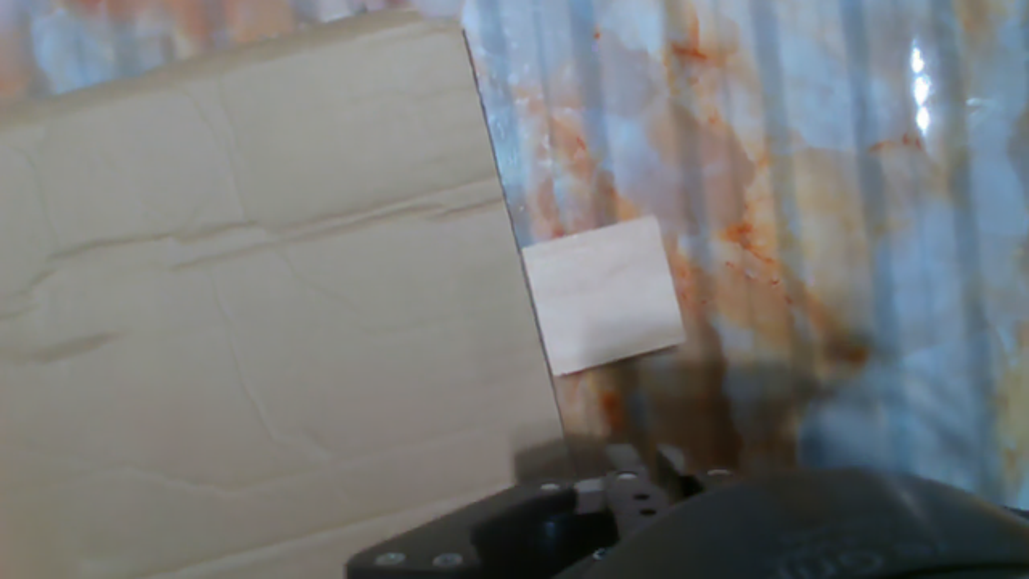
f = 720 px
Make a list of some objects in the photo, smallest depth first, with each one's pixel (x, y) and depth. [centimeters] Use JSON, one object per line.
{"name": "white square paper", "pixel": [603, 295], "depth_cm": 31.4}
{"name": "brown cardboard box", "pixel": [266, 309], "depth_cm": 36.2}

